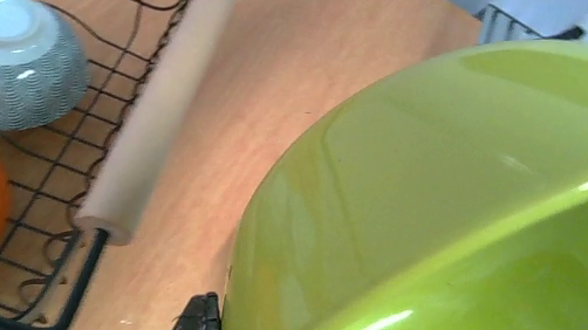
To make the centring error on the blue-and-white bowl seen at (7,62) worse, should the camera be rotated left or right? Right
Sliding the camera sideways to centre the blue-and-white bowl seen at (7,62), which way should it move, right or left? Left
